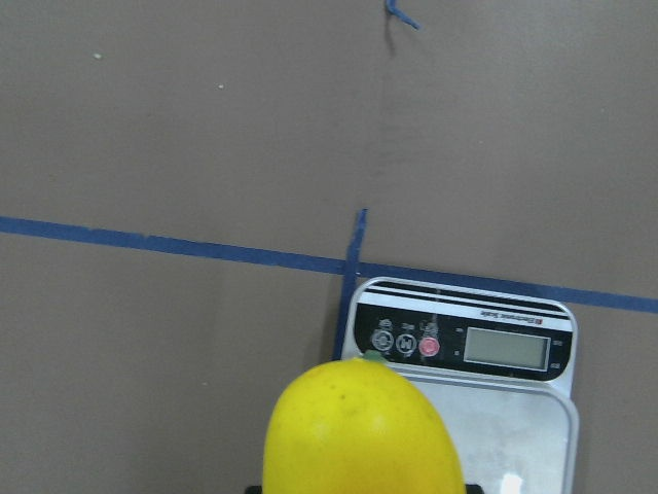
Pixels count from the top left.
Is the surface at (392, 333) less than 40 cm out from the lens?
yep
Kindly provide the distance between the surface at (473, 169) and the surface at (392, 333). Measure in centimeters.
12 cm
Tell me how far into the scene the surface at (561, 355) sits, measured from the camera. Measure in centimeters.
30 cm
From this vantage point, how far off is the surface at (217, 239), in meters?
0.30 m
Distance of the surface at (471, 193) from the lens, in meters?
0.32 m
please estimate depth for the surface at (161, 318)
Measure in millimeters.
300 mm
